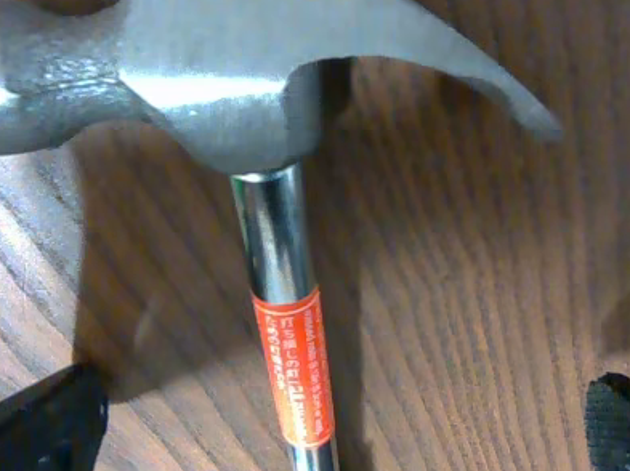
What movement along the gripper's own three axes takes its tips to the hammer at (x=204, y=60)?
A. left by 1.4 cm, up by 6.3 cm and back by 1.6 cm B. left by 1.4 cm, down by 6.3 cm and back by 1.6 cm
A.
